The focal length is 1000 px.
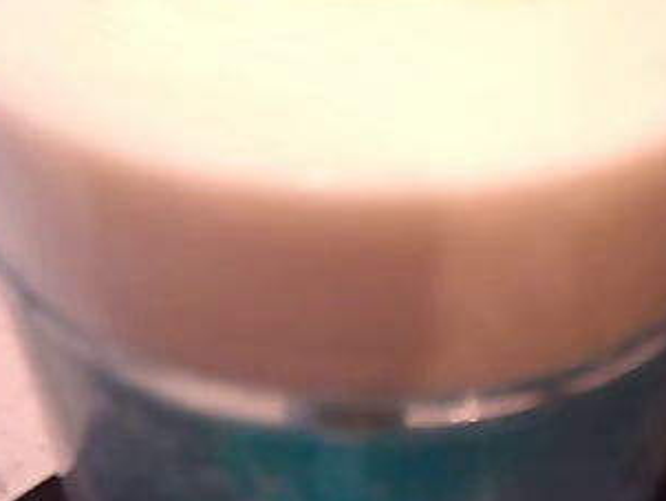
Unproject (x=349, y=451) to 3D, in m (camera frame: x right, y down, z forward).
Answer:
(0.001, 0.013, 0.063)

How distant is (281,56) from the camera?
5.6 cm

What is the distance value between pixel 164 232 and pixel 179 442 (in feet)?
0.058

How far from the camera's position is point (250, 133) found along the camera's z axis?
52 millimetres

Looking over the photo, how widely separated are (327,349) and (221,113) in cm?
1.5

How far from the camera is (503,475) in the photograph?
2.70 inches

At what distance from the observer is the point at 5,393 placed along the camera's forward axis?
0.184m

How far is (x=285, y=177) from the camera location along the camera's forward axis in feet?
0.168

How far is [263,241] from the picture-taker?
2.09 inches

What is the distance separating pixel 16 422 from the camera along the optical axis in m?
0.179

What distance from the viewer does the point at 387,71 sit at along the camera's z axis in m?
0.055

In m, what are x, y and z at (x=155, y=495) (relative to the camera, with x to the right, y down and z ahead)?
(-0.013, 0.017, 0.071)

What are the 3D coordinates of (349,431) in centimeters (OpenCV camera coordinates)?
(0.1, 1.1, 6.2)

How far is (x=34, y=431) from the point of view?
178mm

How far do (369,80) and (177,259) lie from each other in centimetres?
1.4
